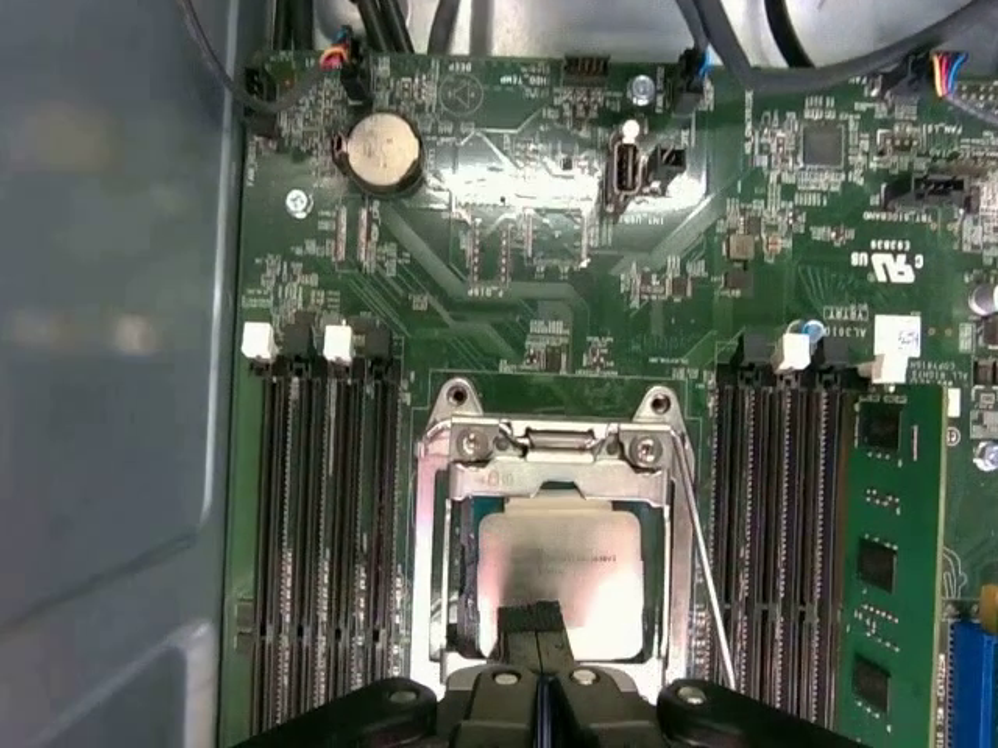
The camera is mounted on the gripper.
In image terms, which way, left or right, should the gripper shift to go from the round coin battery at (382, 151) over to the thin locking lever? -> right
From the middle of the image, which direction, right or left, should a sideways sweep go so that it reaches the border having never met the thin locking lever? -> left
